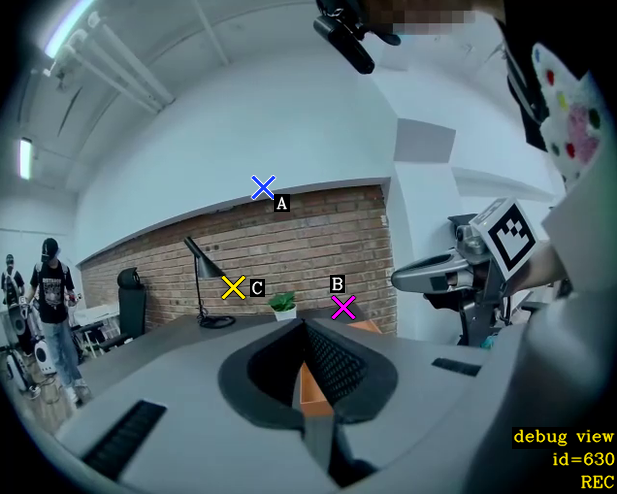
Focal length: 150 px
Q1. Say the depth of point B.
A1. 80.4cm.

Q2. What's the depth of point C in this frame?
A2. 86.3cm.

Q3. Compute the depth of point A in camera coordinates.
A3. 71.7cm.

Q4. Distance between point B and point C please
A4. 69.7cm.

